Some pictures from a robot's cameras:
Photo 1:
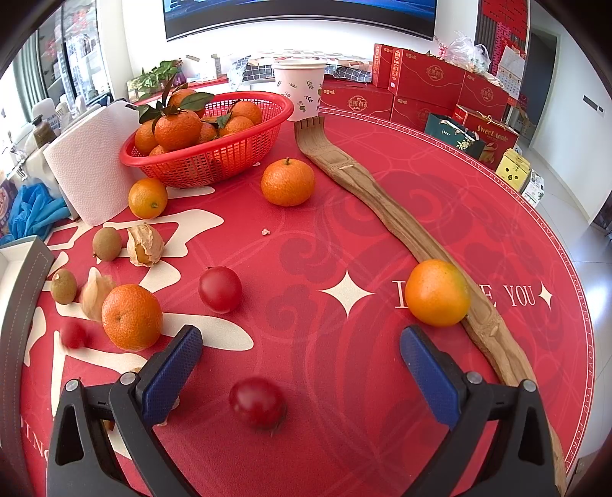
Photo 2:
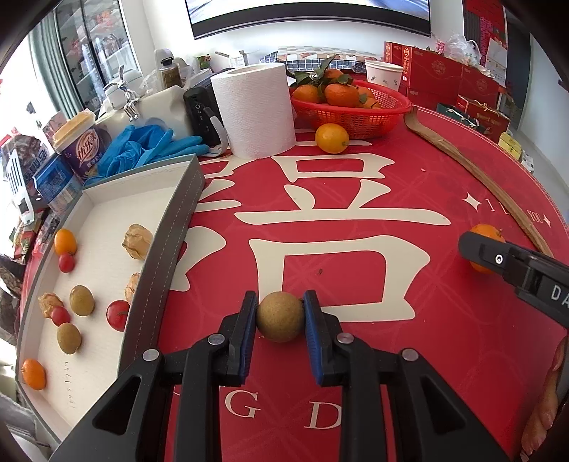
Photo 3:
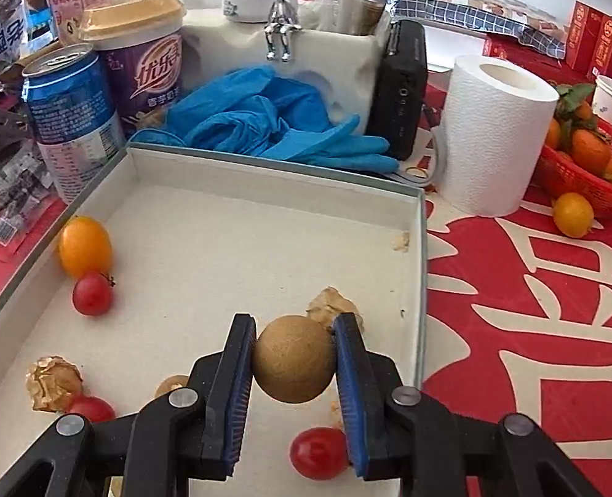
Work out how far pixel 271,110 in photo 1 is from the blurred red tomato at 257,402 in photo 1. Somewhere around 26 centimeters.
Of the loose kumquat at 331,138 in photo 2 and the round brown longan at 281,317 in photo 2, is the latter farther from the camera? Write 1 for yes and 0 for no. 0
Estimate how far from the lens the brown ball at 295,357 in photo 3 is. Its depth is about 10 centimeters.
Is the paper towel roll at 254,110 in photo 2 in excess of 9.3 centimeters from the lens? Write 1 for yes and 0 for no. 1
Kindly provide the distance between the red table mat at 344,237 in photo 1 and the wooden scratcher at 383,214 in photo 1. roughly 3 centimeters
